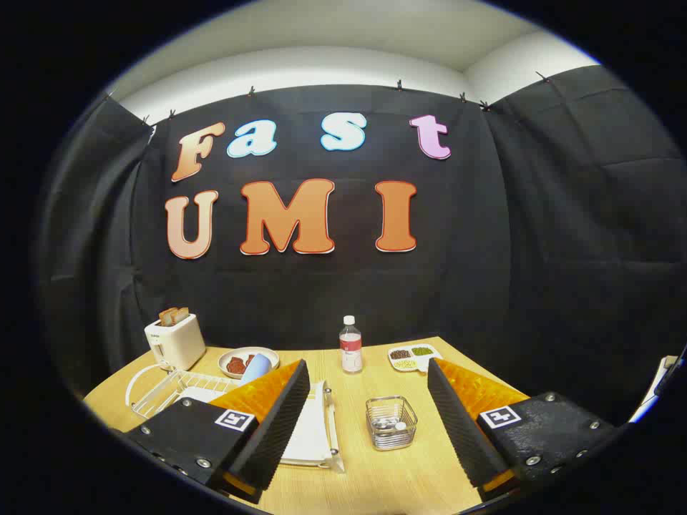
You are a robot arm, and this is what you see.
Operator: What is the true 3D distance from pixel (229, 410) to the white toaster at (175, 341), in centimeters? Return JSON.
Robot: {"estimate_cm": 60.8}
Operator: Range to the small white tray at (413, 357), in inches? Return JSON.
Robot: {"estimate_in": 22.8}
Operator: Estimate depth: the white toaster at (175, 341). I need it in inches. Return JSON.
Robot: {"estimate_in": 18.6}
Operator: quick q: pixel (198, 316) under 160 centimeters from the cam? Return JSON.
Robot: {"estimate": true}
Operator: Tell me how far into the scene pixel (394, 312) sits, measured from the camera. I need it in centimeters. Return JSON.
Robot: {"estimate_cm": 80.5}
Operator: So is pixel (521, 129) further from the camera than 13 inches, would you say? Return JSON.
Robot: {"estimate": true}
